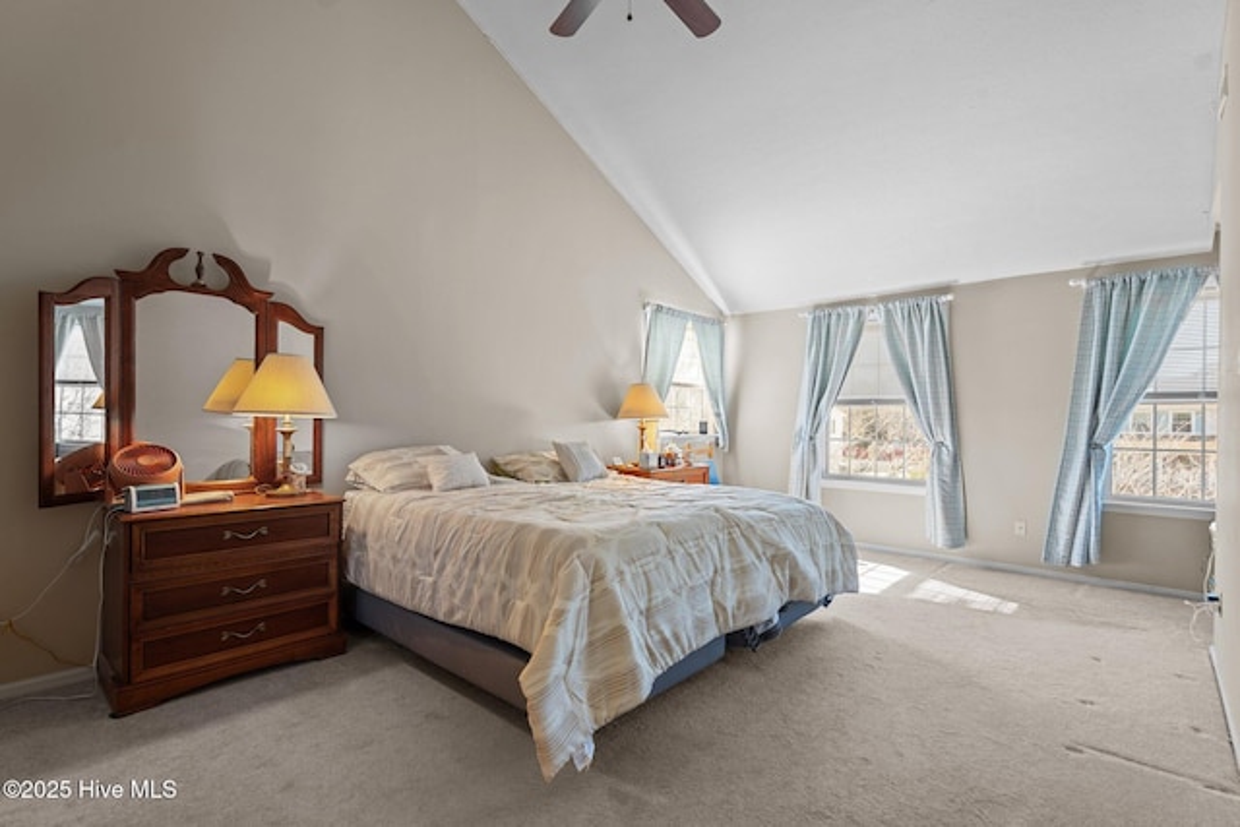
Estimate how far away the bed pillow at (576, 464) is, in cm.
417.6
